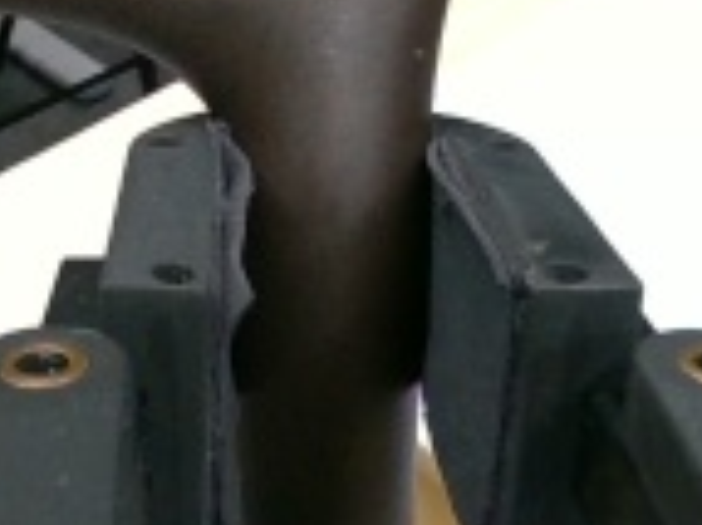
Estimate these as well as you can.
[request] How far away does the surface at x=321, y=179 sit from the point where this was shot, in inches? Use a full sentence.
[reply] The distance between the lens and the surface at x=321, y=179 is 3.9 inches.
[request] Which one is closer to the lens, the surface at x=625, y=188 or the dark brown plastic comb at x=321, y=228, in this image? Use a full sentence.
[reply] The nearer to the camera, of the surface at x=625, y=188 and the dark brown plastic comb at x=321, y=228, is the dark brown plastic comb at x=321, y=228.
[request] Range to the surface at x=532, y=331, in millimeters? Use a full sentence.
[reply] The camera sees the surface at x=532, y=331 at a depth of 81 millimeters.
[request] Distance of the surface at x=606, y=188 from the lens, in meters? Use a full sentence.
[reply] The surface at x=606, y=188 is at a depth of 0.371 meters.
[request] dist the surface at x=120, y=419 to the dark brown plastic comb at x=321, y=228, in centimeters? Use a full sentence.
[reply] The dark brown plastic comb at x=321, y=228 lies at a distance from the surface at x=120, y=419 of about 3.7 centimeters.
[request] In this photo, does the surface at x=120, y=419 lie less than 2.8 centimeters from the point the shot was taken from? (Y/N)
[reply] N
